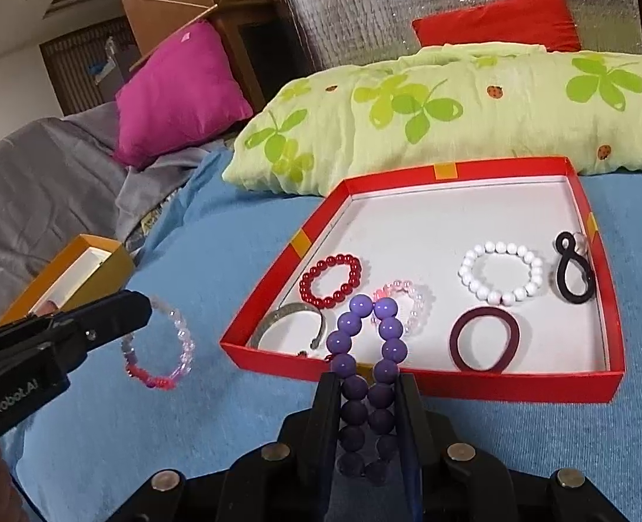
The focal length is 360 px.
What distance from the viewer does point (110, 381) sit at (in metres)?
0.33

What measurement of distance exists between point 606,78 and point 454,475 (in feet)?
1.42

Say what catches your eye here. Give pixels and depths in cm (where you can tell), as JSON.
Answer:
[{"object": "red tray", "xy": [607, 286], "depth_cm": 17.0}, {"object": "clear-and-pink bead bracelet", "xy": [163, 345]}, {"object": "purple bead bracelet", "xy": [366, 339]}]

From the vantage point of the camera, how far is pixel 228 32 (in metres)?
0.84

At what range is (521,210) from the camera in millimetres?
296

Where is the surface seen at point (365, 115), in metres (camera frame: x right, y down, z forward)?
(0.053, -0.190, 0.441)

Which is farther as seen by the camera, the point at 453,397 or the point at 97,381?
the point at 97,381

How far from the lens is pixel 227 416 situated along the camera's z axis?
239 millimetres

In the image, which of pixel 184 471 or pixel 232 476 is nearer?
pixel 232 476

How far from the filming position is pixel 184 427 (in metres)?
0.24

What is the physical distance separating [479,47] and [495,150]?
1.466 ft

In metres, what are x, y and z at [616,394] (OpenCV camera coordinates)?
(0.160, 0.071, 0.138)

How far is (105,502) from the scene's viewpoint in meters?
0.21

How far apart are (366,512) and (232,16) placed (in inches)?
43.82

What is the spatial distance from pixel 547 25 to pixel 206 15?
2.859ft

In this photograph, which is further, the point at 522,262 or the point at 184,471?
the point at 522,262

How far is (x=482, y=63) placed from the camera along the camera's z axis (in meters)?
0.38

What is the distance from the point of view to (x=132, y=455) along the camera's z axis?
0.24 m
